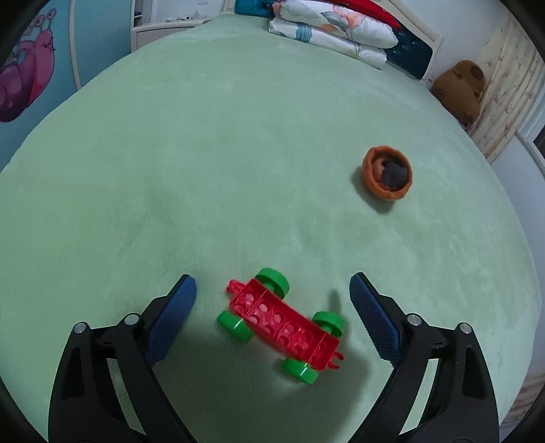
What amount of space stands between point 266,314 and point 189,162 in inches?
4.97

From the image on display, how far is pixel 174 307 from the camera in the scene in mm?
83

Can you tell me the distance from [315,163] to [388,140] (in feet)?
0.583

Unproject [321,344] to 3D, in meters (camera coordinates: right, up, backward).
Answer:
(0.025, -0.065, -0.095)

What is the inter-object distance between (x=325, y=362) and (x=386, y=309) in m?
0.044

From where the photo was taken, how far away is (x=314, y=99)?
0.283 m

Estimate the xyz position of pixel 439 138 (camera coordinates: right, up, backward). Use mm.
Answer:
(465, 232, -417)

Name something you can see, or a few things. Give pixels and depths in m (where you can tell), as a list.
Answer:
- brown plush toy [459, 89]
- green bed cover [204, 153]: 0.163 m

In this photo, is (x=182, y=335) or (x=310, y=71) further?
(x=310, y=71)

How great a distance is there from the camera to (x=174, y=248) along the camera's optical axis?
0.117 meters

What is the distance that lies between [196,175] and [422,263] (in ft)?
0.707

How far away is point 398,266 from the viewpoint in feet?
0.504

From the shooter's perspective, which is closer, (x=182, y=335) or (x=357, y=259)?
(x=182, y=335)

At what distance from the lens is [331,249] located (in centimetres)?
14.7

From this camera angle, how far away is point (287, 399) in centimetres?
8.5

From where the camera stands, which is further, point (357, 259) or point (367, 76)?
point (367, 76)

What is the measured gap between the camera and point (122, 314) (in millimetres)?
87

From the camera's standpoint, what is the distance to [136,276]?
101mm
